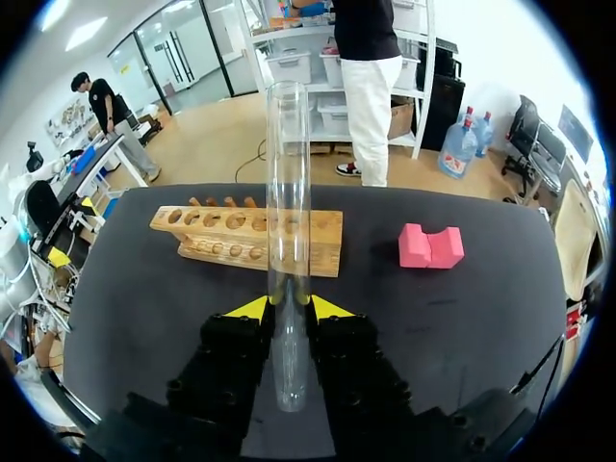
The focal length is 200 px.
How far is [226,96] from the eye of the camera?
290.4 centimetres

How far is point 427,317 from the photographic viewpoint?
0.610 feet

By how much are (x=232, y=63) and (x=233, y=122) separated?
139.0 centimetres

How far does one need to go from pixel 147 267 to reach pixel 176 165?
208.8cm

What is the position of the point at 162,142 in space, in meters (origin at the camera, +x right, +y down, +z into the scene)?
(-2.015, -1.229, 2.403)

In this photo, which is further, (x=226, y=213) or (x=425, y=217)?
(x=425, y=217)

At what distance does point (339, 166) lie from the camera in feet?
4.661

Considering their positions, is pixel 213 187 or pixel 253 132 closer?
pixel 213 187

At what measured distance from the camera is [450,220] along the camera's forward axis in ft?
0.822

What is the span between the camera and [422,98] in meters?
0.989

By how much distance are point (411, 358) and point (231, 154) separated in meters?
1.990

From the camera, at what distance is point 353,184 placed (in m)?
1.346

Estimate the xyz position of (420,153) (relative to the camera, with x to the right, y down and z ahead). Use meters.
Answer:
(1.043, -0.597, 1.409)

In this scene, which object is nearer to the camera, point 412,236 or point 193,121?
point 412,236

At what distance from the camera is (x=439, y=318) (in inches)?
7.13

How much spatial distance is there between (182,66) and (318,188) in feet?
13.504

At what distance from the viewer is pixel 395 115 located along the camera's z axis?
3.752 feet

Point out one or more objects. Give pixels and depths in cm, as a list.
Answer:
- pink block [430, 246]: 21.7 cm
- test tube [290, 192]: 9.7 cm
- rack [248, 238]: 18.9 cm
